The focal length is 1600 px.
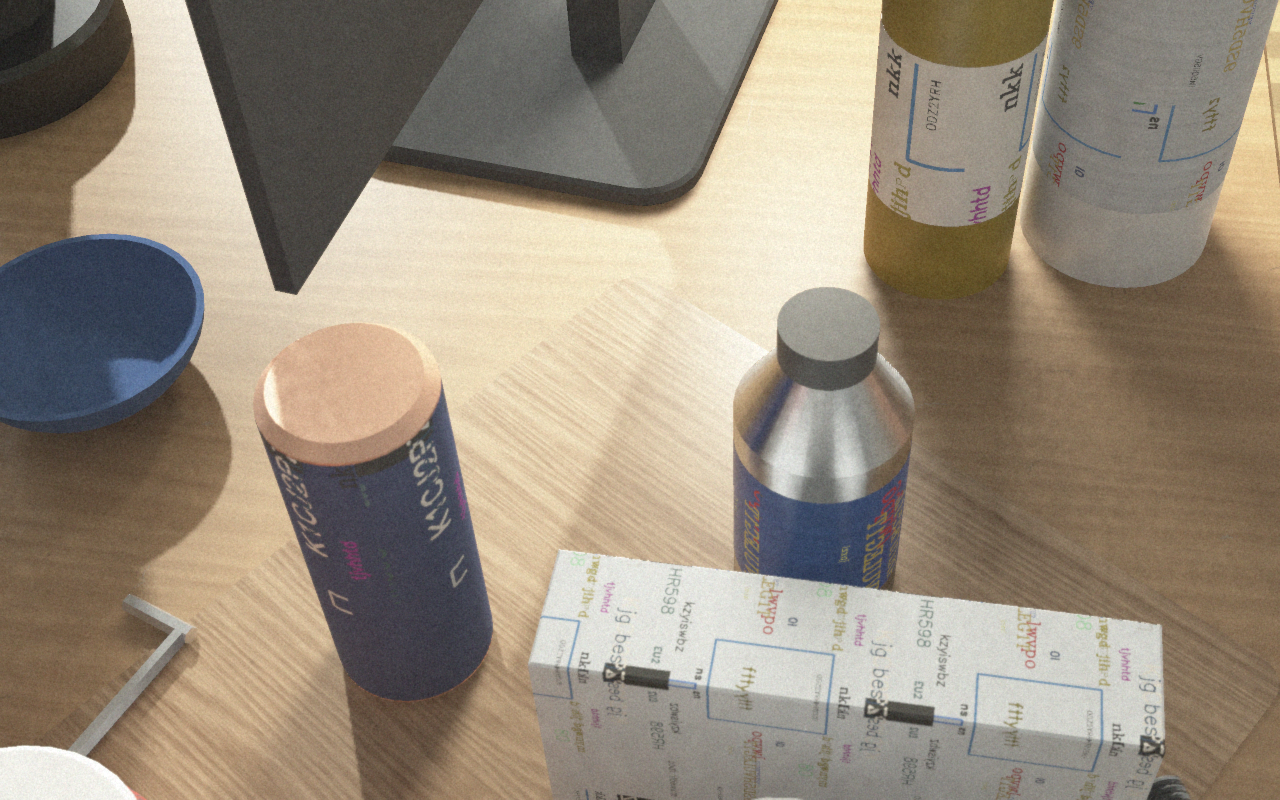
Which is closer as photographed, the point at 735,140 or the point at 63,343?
the point at 63,343

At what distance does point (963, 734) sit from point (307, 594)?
9.77 inches

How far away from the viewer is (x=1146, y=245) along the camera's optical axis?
2.058ft

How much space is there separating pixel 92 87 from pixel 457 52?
172mm

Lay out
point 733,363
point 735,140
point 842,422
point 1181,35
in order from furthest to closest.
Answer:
1. point 735,140
2. point 733,363
3. point 1181,35
4. point 842,422

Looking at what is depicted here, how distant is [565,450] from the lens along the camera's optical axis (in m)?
0.602

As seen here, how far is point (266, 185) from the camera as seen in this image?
19.47 inches

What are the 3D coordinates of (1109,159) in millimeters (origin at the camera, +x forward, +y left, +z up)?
(600, -176, 90)

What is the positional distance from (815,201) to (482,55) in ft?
0.585

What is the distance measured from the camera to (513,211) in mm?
692

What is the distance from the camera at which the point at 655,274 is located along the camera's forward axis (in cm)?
66.3

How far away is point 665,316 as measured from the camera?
0.646m

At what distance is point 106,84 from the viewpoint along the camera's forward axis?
29.90 inches

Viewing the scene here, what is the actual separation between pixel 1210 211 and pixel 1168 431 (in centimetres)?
9.7

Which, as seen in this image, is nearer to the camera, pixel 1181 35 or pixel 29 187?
pixel 1181 35

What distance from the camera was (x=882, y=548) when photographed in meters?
0.519

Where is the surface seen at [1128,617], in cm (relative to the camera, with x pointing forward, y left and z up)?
(54.3, -16.5, -7.4)
